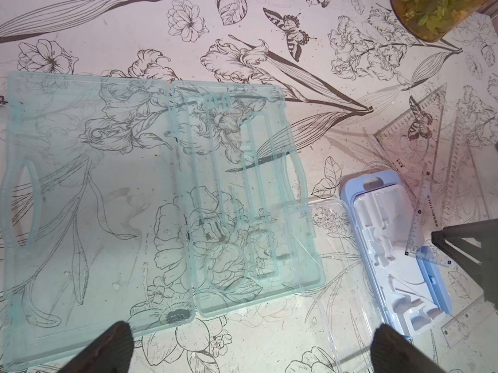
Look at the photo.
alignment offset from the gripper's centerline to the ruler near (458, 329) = Right 283 mm; down 215 mm.
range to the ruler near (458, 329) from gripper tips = 391 mm.
